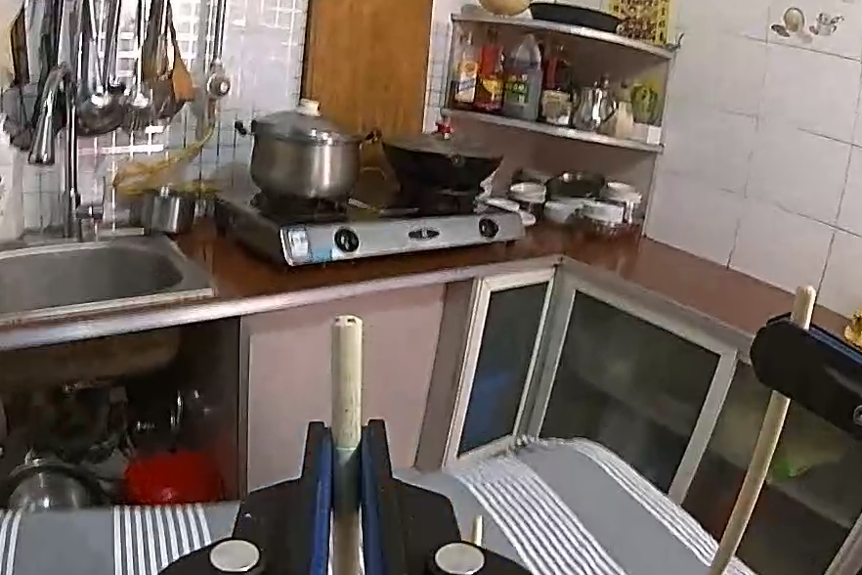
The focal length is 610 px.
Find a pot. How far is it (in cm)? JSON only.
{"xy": [303, 157], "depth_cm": 124.9}
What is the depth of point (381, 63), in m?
1.70
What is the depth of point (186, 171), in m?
1.47
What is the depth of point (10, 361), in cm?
93.5
